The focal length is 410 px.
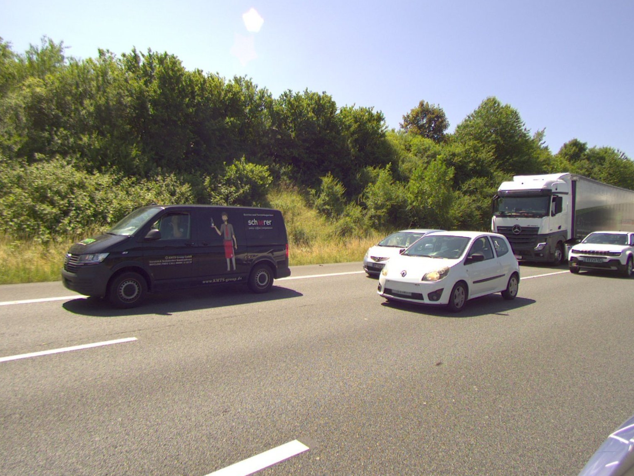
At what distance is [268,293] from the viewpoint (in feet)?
30.6

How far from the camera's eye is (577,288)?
11.3m

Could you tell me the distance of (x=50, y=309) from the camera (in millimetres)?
7111

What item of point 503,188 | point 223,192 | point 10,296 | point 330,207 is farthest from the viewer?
point 330,207

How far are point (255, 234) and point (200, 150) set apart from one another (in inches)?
683

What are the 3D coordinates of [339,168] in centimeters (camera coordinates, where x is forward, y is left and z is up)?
(3313, -174, 530)

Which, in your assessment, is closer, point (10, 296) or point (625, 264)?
point (10, 296)

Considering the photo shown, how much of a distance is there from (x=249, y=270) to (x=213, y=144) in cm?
1795

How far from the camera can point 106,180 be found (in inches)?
692

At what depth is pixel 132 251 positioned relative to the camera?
7.34m

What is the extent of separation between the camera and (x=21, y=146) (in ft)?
58.4

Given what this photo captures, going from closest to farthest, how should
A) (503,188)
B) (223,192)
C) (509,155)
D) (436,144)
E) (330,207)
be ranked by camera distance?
(503,188) < (223,192) < (330,207) < (436,144) < (509,155)

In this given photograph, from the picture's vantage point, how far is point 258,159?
1120 inches

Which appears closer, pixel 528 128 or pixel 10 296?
pixel 10 296

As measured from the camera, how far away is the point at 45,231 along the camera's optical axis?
14.2 meters

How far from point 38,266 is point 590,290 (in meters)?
14.6

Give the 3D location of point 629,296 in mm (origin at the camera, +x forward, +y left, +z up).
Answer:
(10181, -7254, -1298)

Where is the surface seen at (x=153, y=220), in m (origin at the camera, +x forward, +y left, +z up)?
(7.67, 3.10, 0.31)

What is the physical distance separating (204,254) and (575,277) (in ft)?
39.3

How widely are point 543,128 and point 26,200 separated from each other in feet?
185

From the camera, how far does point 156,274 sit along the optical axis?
303 inches

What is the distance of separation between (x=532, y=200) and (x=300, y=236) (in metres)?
11.2

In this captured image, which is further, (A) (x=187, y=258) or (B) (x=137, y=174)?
(B) (x=137, y=174)
